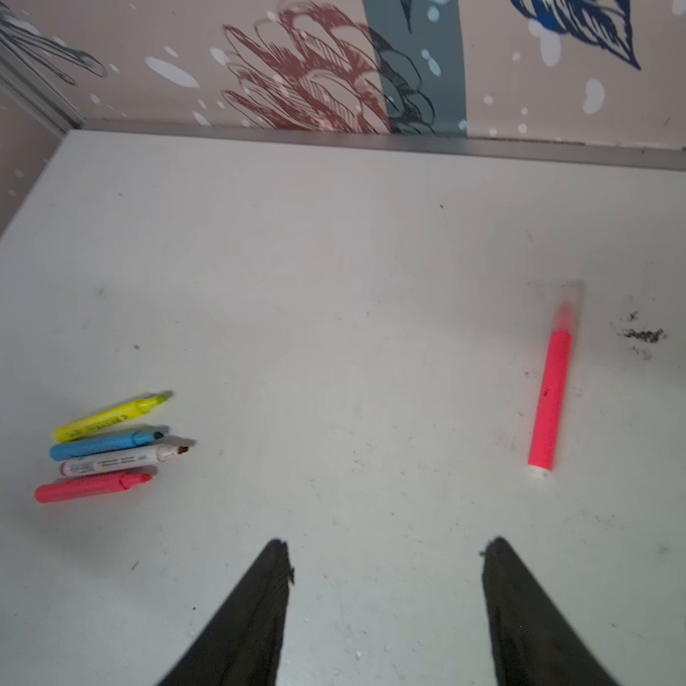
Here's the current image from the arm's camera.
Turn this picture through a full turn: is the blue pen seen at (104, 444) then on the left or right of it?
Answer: Left.
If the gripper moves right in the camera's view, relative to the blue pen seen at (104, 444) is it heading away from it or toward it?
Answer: Away from it.
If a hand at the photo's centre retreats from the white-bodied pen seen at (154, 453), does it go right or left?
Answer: Right.
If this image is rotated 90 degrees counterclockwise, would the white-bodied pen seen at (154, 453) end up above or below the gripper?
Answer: Below.
